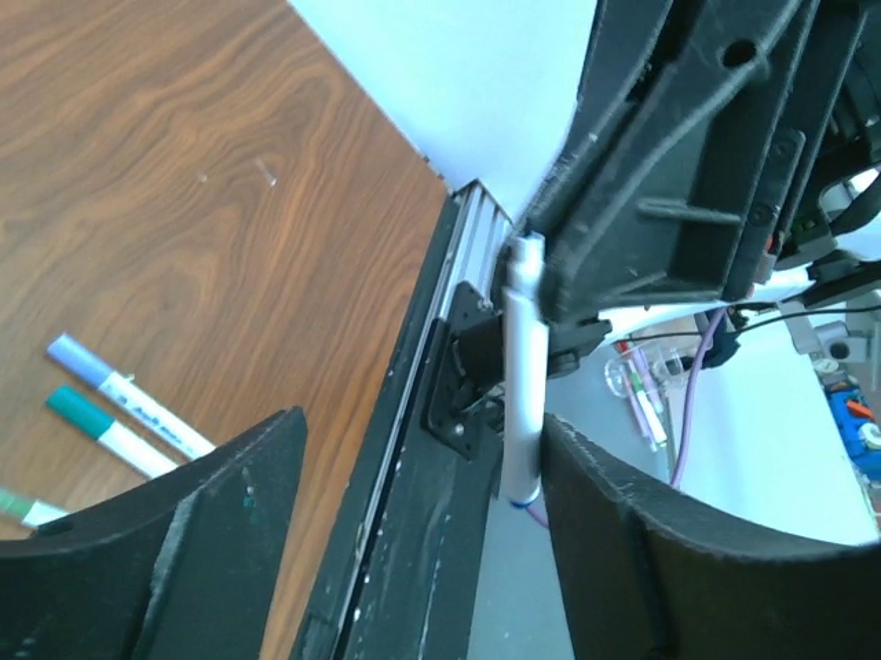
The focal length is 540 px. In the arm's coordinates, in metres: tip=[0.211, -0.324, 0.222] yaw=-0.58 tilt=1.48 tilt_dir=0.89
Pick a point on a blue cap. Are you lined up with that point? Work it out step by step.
Blue cap: pixel (65, 349)
Where the gripper would land, going straight down: (419, 422)
Offset right in the picture ~ -0.060 m
Offset up in the picture ~ 0.084 m
Picture right, in the arm's axes = (cos(yaw), sin(yaw)) = (cos(-0.58), sin(-0.58)) = (0.836, -0.548)
Picture up, in the arm's axes = (-sin(yaw), cos(yaw)) = (0.548, 0.836)
Move = offset right * picture right + offset up * picture up = -0.060 * (0.836, -0.548) + 0.084 * (0.548, 0.836) = (-0.004, 0.103) m
New position = tip + move = (0.211, -0.324) + (-0.004, 0.103) = (0.207, -0.221) m
Length of the move = sqrt((-0.004)**2 + 0.103**2) = 0.103 m
Lined up (within 0.02 m)? 0.103 >= 0.02, so no
